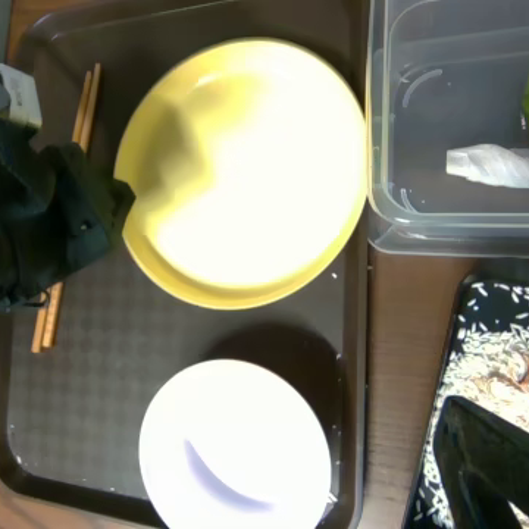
Is the yellow plate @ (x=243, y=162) left or right of the robot hand?
(1) right
(2) left
-> (1) right
Distance from the jaw tips to the yellow plate along the approach axis?
(1) 23 inches
(2) 11 inches
-> (2) 11 inches
How close are the fingertips to the wooden chopstick @ (x=46, y=321), distance-wise?
(1) 13 inches
(2) 6 inches
-> (1) 13 inches
